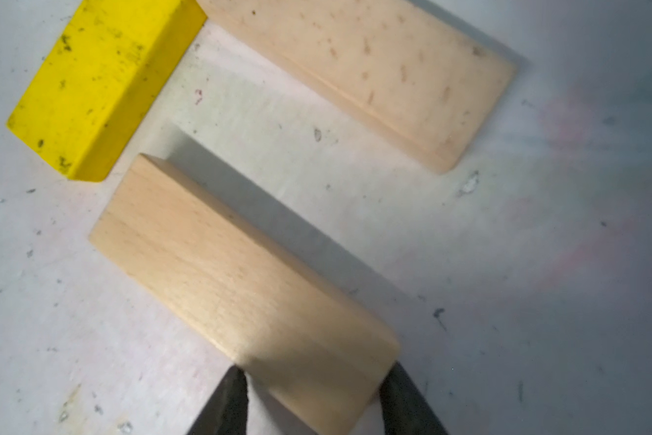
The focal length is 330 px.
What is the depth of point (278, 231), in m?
0.106
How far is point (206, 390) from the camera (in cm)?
10.6
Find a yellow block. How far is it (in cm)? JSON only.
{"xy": [135, 24], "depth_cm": 10.2}
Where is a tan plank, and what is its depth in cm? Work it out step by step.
Pixel: (282, 322)
Edge pixels: (113, 198), (372, 395)
Span in the image = √((372 − 113)² + (395 − 198)²) = 325 px
Actual span ≈ 8.7 cm
Depth = focal length × actual span ÷ span in the image = 330 × 8.7 ÷ 325 = 8.8 cm
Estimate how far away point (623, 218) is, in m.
0.094
